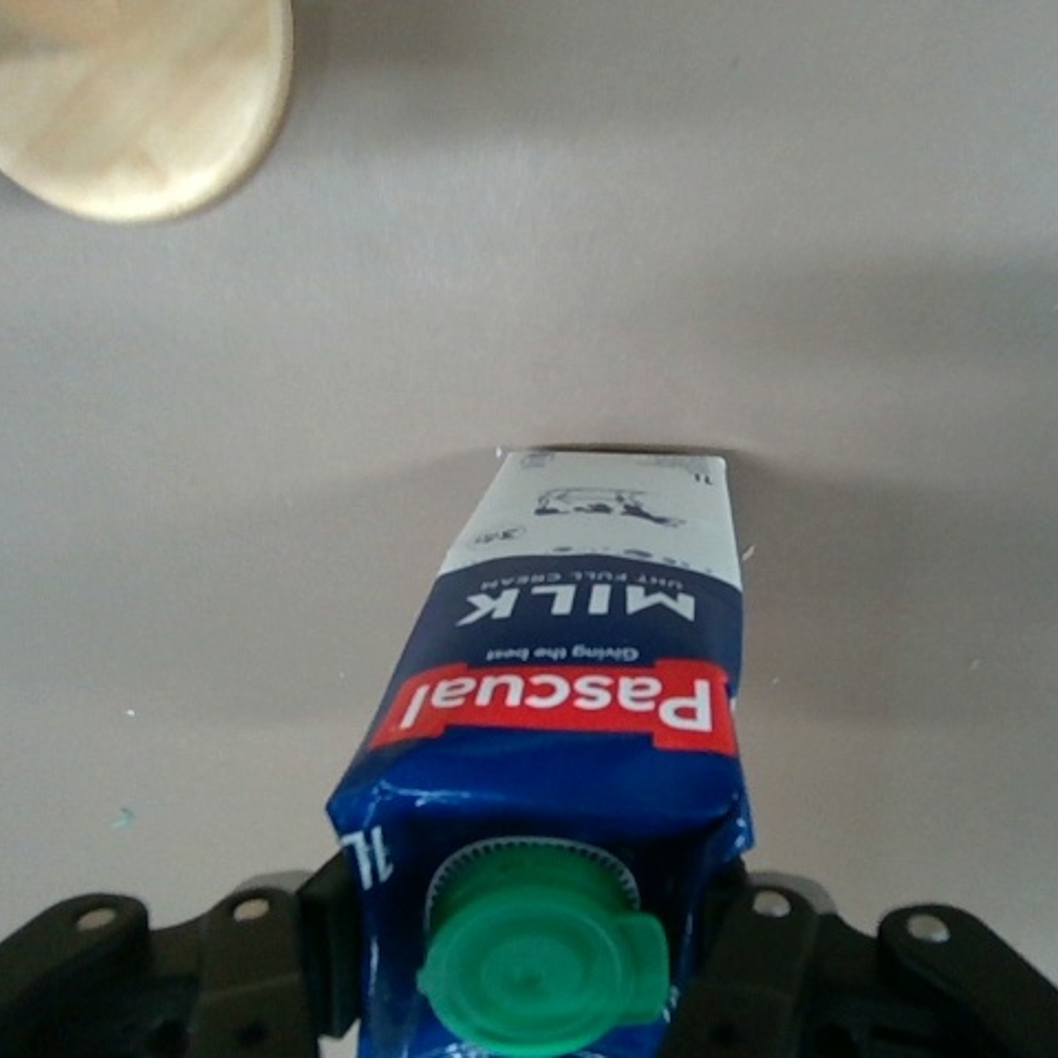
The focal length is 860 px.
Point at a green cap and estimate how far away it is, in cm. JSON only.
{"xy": [545, 970], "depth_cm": 11.7}
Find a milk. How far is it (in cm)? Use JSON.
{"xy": [576, 682], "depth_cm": 14.2}
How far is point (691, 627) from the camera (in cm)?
16.4
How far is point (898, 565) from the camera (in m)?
0.32
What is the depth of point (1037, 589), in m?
0.32
